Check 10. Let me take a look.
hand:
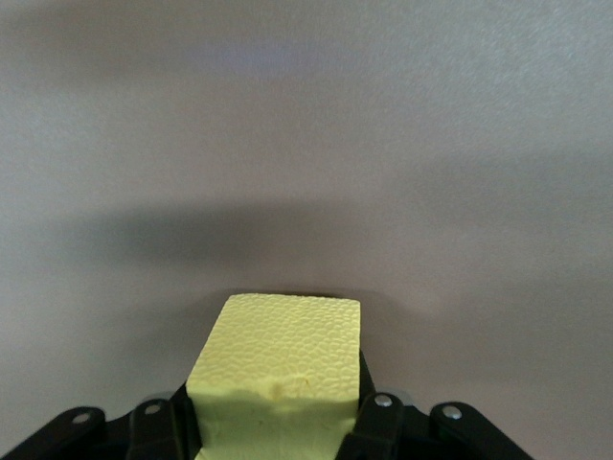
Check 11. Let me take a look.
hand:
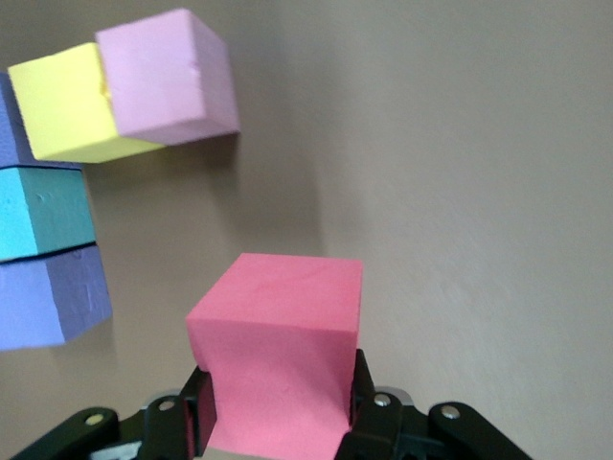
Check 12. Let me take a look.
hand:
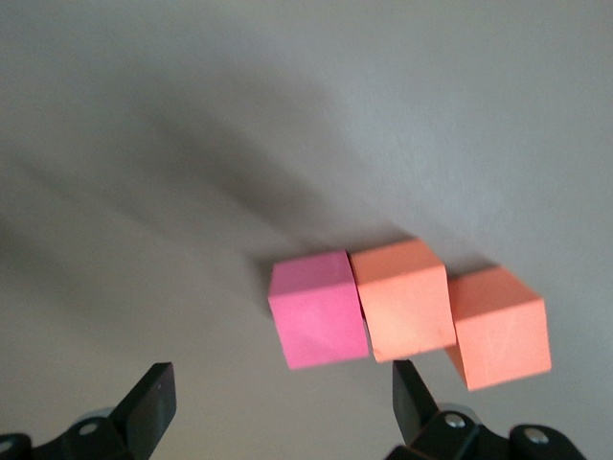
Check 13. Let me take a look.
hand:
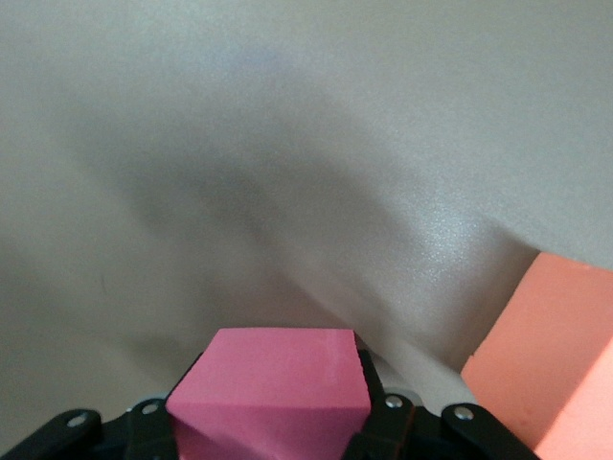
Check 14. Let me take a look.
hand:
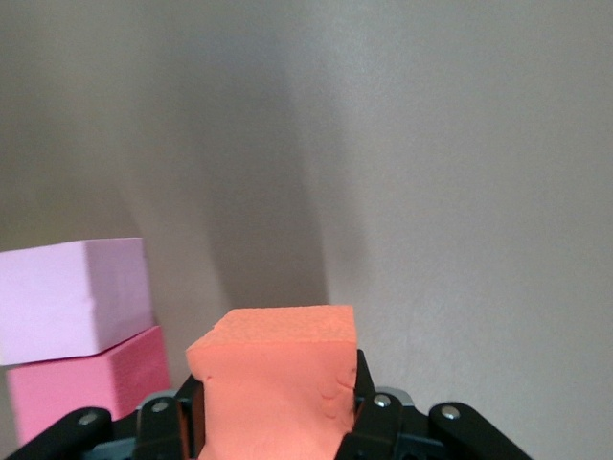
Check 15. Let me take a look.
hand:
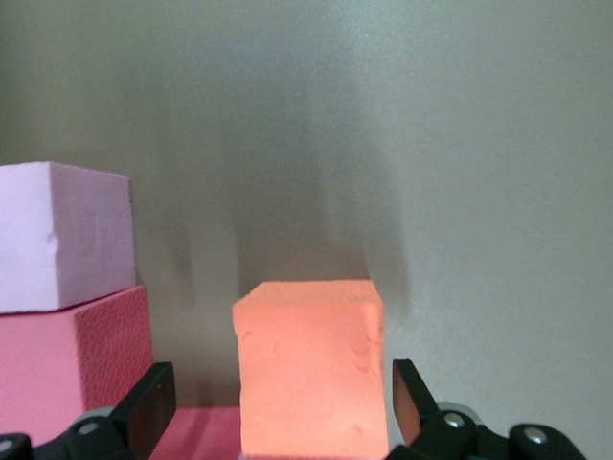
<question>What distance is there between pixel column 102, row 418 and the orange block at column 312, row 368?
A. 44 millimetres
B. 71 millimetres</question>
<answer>B.</answer>
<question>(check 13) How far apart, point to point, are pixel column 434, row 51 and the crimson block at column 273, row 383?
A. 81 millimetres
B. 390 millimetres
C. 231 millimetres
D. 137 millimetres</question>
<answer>D.</answer>
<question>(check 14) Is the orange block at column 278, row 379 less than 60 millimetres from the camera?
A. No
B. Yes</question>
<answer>A.</answer>
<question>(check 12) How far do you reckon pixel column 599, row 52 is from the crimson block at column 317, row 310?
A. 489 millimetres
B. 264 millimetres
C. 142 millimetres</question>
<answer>B.</answer>
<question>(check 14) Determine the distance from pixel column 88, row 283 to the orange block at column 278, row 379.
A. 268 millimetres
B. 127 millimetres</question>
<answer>B.</answer>
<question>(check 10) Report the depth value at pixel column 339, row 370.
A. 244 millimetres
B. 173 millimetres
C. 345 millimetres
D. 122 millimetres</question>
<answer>D.</answer>
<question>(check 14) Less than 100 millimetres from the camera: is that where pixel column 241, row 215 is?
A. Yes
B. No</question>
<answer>B.</answer>
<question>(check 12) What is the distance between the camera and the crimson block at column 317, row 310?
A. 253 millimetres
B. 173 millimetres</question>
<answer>A.</answer>
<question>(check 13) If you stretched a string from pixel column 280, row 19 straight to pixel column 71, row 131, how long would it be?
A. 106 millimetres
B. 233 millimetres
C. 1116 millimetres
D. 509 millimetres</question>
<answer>A.</answer>
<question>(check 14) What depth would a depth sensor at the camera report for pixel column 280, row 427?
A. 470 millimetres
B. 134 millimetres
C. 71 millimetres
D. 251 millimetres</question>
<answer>B.</answer>
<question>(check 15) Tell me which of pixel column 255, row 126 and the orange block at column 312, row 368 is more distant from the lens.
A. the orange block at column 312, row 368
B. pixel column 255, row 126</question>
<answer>B.</answer>
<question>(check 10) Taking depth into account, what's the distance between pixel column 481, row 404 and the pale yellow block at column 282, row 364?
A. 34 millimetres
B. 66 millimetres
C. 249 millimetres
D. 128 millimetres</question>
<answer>D.</answer>
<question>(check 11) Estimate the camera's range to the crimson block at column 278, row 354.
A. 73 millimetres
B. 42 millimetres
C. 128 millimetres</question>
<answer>C.</answer>
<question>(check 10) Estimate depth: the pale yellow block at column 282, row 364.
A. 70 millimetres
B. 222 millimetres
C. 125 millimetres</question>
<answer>C.</answer>
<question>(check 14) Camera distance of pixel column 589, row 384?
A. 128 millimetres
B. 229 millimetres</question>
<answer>B.</answer>
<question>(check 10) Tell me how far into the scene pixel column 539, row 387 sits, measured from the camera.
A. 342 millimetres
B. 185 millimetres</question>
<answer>B.</answer>
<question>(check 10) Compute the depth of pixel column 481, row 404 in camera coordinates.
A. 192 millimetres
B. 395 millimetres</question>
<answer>A.</answer>
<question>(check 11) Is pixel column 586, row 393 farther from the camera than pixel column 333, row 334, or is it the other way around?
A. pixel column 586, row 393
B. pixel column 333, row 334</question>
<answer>A.</answer>
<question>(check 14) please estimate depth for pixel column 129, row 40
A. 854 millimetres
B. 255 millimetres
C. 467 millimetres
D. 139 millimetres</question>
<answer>B.</answer>
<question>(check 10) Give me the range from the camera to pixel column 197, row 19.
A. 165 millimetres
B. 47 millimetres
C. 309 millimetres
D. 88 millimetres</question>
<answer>A.</answer>
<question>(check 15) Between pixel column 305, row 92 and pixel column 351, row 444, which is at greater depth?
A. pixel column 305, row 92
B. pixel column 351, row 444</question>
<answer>A.</answer>
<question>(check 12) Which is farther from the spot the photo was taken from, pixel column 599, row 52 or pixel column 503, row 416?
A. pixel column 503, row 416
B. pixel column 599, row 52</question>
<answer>A.</answer>
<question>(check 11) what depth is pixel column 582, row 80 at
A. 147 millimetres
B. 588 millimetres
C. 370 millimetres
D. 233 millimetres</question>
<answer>D.</answer>
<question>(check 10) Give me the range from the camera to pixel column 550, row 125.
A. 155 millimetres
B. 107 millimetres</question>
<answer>A.</answer>
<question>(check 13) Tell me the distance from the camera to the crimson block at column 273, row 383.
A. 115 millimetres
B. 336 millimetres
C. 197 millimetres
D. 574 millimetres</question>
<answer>A.</answer>
